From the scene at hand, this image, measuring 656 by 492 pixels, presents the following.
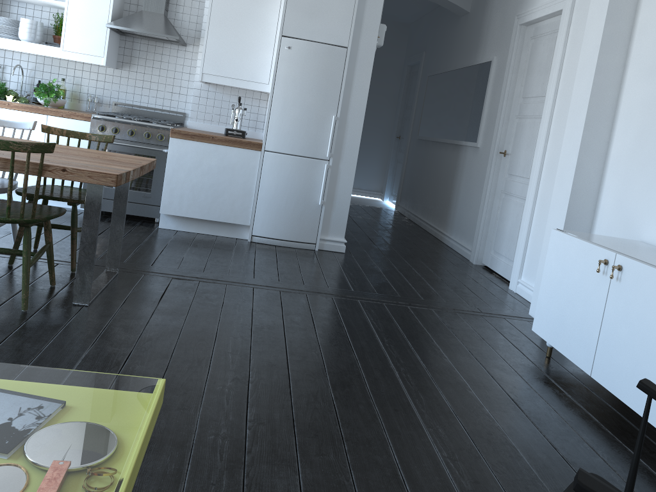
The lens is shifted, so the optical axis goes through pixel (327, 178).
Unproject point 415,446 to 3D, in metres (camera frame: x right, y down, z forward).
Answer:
(0.32, 0.98, 2.06)

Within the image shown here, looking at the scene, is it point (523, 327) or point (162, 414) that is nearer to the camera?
point (162, 414)

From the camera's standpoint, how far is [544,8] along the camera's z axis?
16.1 feet

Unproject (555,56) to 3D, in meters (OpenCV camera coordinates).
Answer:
(1.85, -0.99, 4.58)

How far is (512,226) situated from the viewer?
507 centimetres

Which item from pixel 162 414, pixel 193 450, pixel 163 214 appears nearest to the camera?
pixel 193 450

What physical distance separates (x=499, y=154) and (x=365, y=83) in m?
1.54

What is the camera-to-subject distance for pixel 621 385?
250cm

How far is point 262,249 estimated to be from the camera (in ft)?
15.6

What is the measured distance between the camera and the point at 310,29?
15.9 ft

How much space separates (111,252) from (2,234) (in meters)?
1.07

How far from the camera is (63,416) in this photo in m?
7.69

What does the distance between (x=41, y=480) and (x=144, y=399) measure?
1998 millimetres

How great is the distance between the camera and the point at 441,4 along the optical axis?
7091 mm

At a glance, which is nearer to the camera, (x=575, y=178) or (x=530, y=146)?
(x=575, y=178)

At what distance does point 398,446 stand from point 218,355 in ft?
3.03

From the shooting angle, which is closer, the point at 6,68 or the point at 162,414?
the point at 162,414

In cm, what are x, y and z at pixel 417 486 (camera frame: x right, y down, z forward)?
(29, 100, 183)

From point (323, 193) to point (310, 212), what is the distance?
21 cm

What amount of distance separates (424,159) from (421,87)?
129 centimetres

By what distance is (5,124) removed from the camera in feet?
12.1

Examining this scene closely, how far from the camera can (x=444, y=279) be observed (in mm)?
4729

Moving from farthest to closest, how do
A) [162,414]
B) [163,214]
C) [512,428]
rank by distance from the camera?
[163,214]
[512,428]
[162,414]
